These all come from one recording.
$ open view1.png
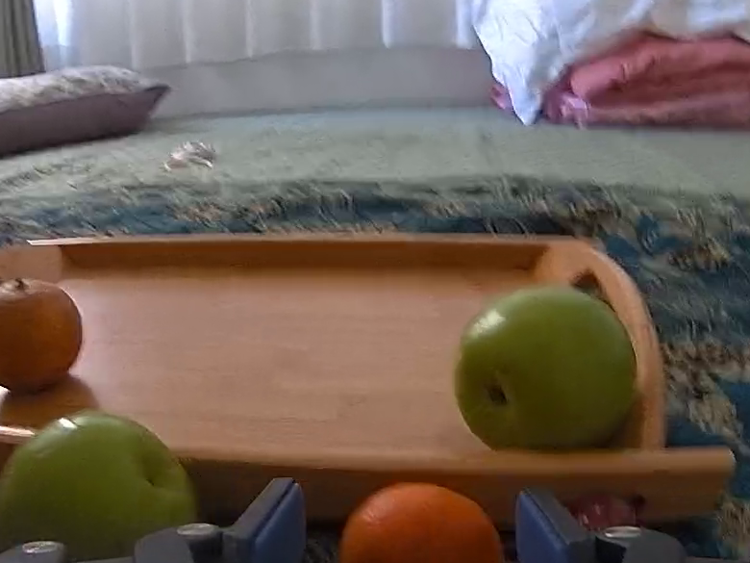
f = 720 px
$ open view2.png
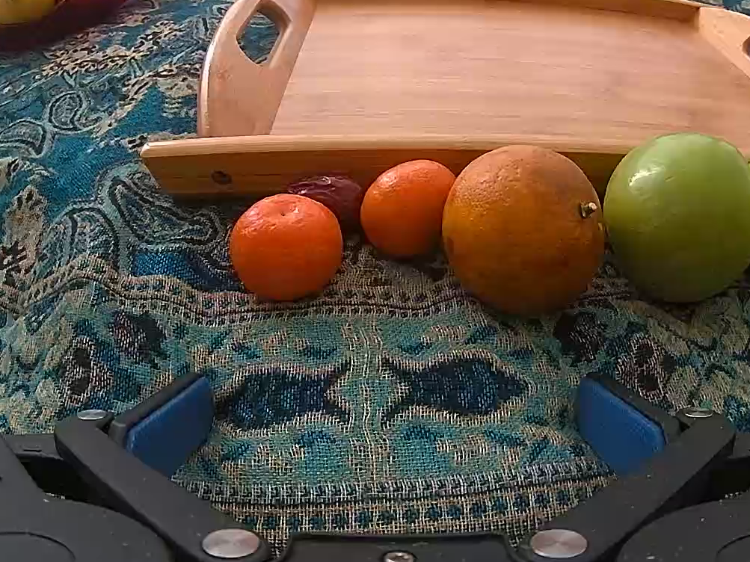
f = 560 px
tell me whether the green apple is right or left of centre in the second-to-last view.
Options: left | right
right
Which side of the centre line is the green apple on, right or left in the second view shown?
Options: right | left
right
